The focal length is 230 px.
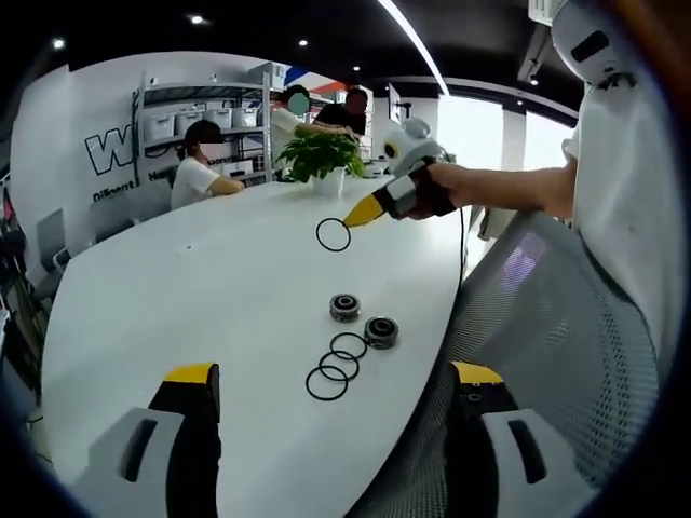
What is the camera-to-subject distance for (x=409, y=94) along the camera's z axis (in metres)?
4.420

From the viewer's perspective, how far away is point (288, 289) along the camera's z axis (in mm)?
360

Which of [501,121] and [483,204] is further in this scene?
[501,121]

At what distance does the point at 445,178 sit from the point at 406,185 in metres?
0.068

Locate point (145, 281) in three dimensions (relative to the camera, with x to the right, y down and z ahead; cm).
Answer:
(-42.3, 4.0, 35.8)

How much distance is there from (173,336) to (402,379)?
1.000 feet

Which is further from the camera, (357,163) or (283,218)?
(357,163)

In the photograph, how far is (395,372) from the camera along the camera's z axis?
0.224 m

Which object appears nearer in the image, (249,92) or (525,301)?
(525,301)

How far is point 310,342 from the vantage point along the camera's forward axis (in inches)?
10.39

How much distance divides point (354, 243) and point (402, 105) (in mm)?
2078

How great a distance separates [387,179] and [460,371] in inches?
62.26

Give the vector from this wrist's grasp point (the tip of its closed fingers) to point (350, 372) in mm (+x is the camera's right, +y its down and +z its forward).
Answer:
(7, 60, 111)

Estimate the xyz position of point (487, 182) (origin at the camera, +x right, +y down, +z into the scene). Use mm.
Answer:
(208, -113, 260)

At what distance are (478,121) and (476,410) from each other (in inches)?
239.42

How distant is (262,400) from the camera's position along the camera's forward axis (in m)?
0.188

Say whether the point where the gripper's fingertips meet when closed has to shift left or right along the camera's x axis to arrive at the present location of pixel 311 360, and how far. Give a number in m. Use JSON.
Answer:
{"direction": "left", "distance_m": 0.037}

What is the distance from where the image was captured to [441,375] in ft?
0.744

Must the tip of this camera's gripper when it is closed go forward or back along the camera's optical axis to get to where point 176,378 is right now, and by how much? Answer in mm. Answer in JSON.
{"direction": "back", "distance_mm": 41}

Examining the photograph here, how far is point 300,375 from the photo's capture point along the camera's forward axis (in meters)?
0.222

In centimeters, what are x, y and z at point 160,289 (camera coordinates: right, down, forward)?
(-34.7, 5.2, 33.6)

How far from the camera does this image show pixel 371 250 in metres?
0.490

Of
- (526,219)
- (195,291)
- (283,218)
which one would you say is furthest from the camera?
(283,218)

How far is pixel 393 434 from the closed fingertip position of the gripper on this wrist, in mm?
116

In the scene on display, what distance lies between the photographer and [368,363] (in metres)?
0.238

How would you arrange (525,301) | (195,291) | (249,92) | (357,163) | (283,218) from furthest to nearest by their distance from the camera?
(249,92), (357,163), (283,218), (195,291), (525,301)

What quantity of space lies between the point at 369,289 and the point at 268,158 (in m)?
2.554
